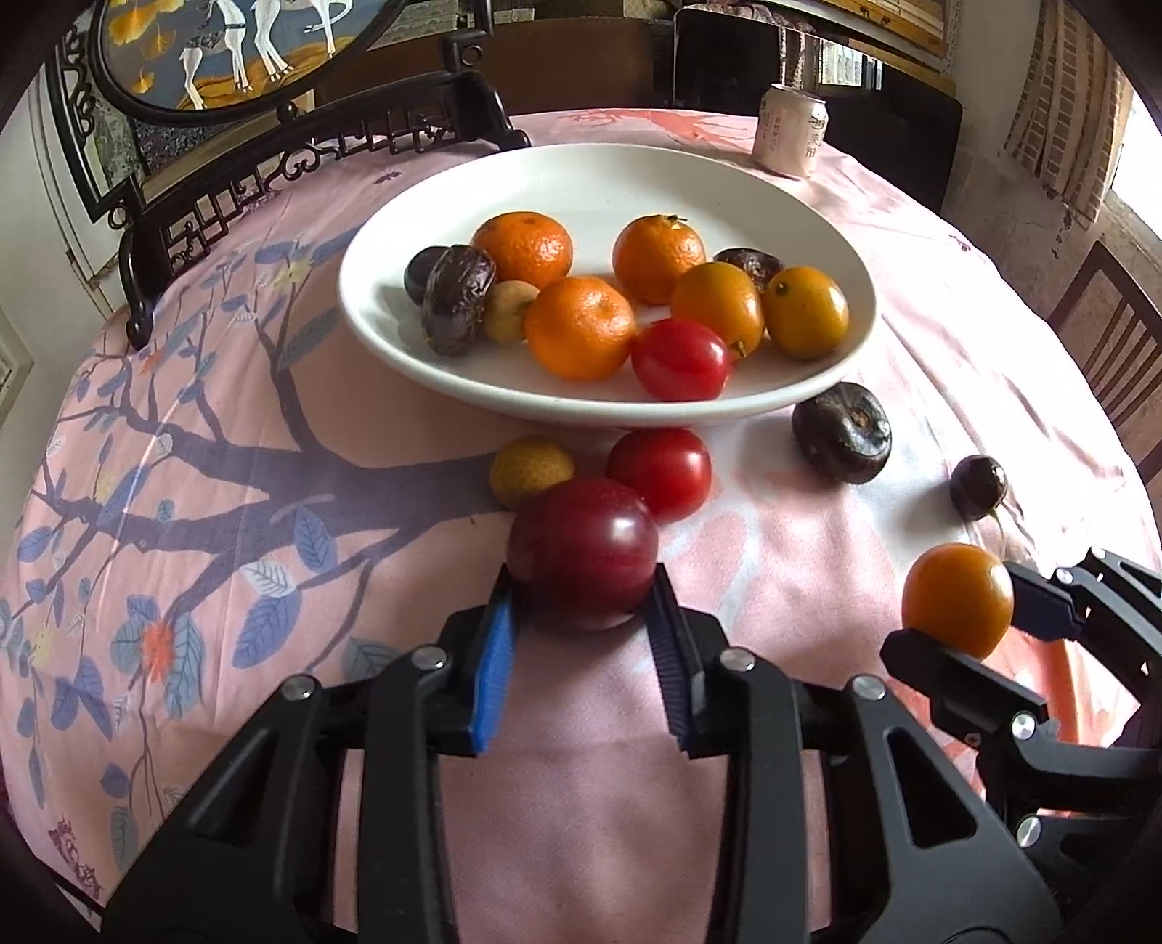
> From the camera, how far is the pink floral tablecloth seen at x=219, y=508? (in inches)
The pink floral tablecloth seen at x=219, y=508 sits about 5.5 inches away.
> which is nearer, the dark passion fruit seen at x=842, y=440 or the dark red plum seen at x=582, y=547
The dark red plum is closer to the camera.
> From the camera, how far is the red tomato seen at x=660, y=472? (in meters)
Around 0.126 meters.
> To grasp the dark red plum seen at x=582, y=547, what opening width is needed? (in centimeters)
I'd put it at 3.6 centimeters.
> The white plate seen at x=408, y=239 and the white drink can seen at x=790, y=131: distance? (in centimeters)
Approximately 34.2 centimeters.
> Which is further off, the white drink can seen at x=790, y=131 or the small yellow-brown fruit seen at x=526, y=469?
That's the white drink can.
